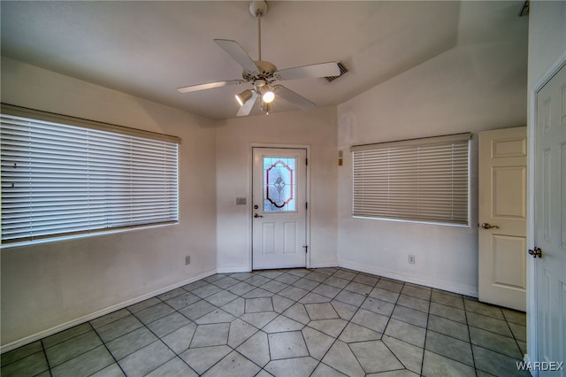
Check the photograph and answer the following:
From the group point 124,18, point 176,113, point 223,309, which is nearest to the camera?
point 124,18

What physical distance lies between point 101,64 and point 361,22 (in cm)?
233

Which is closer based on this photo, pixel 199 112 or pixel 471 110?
pixel 471 110

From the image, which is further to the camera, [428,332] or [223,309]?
[223,309]

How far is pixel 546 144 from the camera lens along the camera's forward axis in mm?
1340

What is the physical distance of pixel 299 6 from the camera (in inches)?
60.4

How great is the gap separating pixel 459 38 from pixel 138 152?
3.89 meters

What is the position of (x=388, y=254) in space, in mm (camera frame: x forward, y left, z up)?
(3125, -1565, -975)

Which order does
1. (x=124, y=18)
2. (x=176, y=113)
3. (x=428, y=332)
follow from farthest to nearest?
(x=176, y=113) > (x=428, y=332) > (x=124, y=18)

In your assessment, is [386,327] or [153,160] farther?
[153,160]

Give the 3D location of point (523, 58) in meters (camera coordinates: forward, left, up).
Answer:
(2.23, -2.54, 1.37)

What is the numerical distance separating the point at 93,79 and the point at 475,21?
12.4 feet

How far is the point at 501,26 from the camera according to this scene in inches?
81.0

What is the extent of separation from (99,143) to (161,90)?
34.9 inches

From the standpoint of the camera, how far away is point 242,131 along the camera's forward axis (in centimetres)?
342

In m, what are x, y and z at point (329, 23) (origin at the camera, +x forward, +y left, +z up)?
(1.72, -0.38, 1.34)

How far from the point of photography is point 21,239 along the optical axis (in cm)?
188

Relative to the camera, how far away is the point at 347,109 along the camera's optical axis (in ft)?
11.4

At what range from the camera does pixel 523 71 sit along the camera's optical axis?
225 cm

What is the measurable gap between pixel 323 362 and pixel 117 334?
190cm

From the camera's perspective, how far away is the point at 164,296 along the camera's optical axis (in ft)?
8.88

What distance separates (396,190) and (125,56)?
3468mm

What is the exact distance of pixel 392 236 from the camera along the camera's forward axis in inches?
122
